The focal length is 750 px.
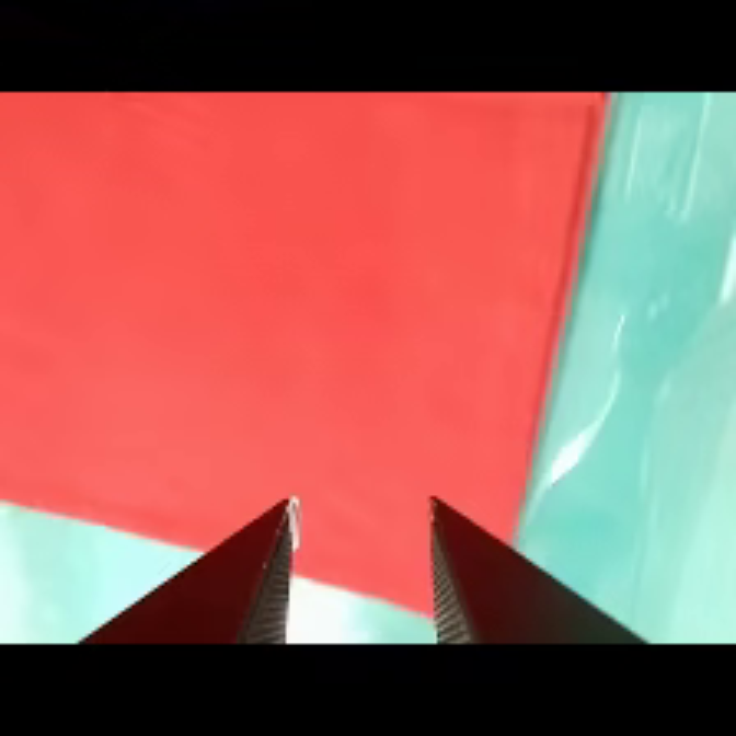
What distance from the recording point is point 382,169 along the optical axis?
274mm

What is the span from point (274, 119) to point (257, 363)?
0.318ft

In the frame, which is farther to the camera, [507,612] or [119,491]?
[119,491]

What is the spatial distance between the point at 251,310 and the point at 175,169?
6.2cm

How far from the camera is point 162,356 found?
0.331m

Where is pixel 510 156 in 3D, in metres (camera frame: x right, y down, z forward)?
(0.066, -0.087, 0.261)

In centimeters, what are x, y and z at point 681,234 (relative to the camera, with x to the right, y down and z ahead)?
(12.4, -5.9, 25.8)

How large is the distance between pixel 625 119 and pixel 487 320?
8.1 centimetres

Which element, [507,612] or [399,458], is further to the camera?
[399,458]

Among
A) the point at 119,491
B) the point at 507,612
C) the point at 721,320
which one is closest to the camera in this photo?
the point at 507,612

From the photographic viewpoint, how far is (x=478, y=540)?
5.74 inches

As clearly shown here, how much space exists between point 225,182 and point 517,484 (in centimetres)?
16.8

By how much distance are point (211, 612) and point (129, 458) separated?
0.257 m

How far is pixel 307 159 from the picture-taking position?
0.919ft

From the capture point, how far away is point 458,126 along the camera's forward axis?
0.262m

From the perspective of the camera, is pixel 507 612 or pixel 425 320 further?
pixel 425 320

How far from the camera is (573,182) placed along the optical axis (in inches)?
10.21

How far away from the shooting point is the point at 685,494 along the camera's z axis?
0.960ft

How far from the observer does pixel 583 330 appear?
27.9 centimetres

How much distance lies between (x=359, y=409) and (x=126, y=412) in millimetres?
111

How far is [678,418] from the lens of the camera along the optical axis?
0.282 meters

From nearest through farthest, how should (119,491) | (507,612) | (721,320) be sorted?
(507,612) < (721,320) < (119,491)

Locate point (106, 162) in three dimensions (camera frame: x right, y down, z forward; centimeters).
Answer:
(-8.5, -9.9, 30.3)
